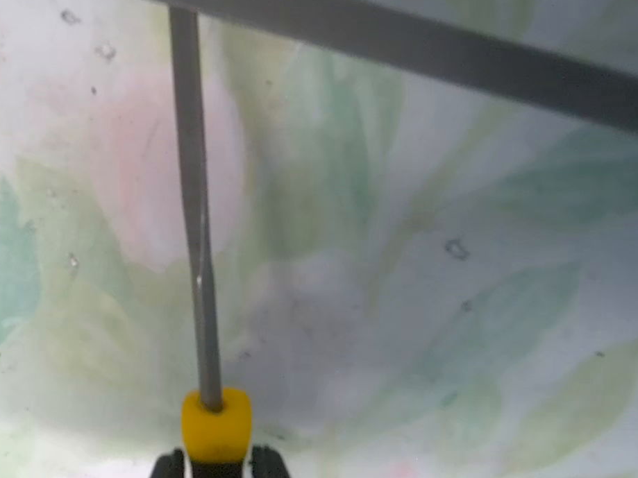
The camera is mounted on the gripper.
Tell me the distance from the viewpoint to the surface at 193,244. about 3.8 in
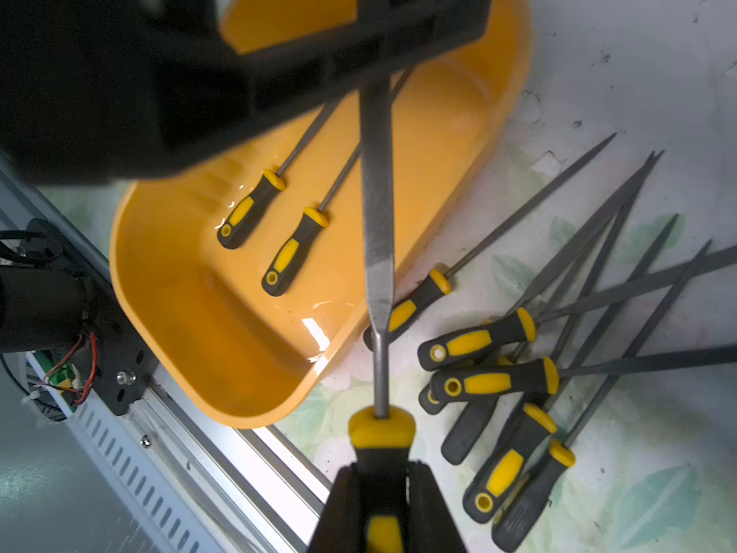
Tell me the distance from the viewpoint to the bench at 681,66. about 7.1 in
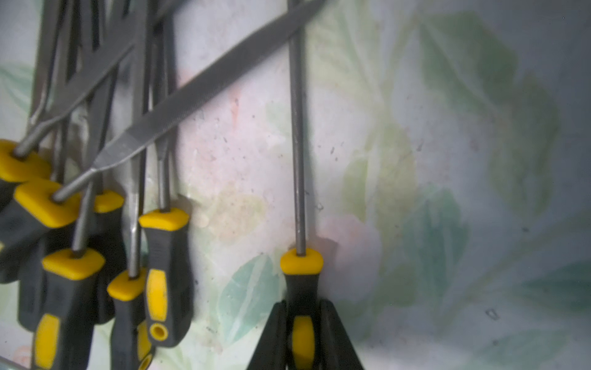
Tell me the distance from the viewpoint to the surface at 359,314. about 3.7 in
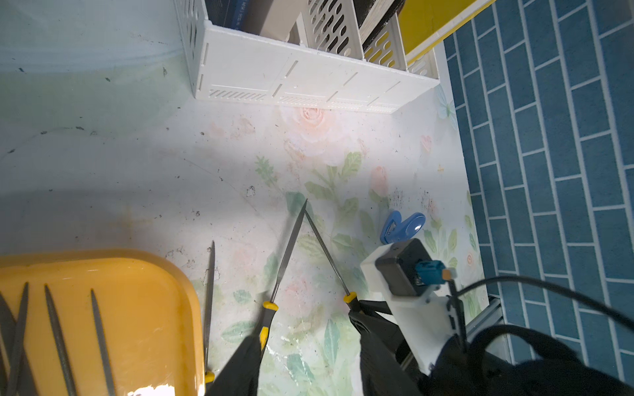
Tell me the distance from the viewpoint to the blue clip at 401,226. about 13.4 in
